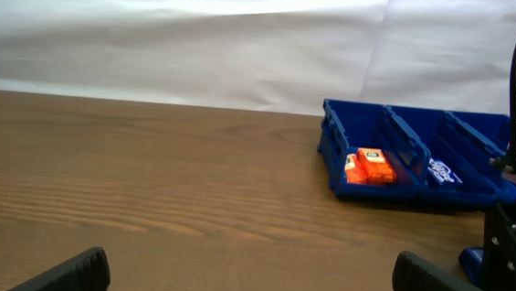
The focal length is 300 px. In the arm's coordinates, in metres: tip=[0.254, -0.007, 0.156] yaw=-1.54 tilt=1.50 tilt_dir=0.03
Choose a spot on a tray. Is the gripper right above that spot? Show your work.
Tray: at (470, 192)
Spot straight below the gripper: below the image
Offset right in the image: about 0.300 m
Offset up in the image: about 0.273 m
Image right, in the arm's axes = (cos(yaw), sin(yaw)) = (cos(-1.54), sin(-1.54)) = (0.031, -1.000)
Image up, in the arm's axes = (-sin(yaw), cos(yaw)) = (1.000, 0.031)
Move = offset right * image right + offset up * image up = 0.300 * (0.031, -1.000) + 0.273 * (1.000, 0.031) = (0.282, -0.292) m
Goal = tip + move = (0.254, -0.007) + (0.282, -0.292) = (0.536, -0.299) m
Length of the move = sqrt(0.282^2 + (-0.292)^2) = 0.406 m
Lined up (within 0.02 m)? 0.406 >= 0.02, so no
